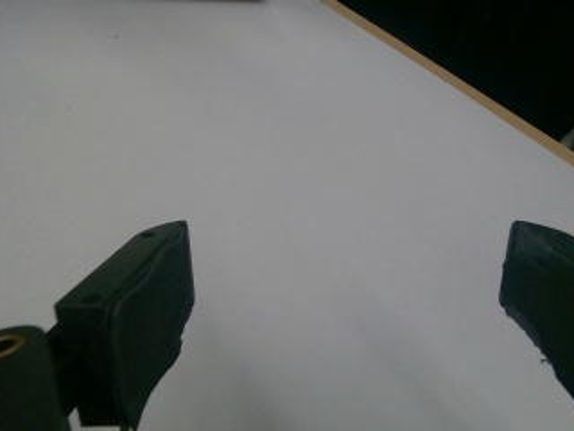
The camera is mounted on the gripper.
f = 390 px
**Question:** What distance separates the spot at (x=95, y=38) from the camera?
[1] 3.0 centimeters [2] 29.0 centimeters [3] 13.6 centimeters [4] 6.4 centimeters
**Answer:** 2

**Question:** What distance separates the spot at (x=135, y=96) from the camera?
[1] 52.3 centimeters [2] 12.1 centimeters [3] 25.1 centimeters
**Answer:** 3

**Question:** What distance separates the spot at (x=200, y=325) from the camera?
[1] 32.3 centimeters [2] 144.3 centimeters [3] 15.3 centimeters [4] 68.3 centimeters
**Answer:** 3

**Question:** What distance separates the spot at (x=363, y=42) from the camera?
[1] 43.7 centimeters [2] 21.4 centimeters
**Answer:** 1

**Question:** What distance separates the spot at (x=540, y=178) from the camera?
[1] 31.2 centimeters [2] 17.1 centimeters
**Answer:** 1

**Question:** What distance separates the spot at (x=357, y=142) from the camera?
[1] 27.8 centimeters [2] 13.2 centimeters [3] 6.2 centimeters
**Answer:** 1

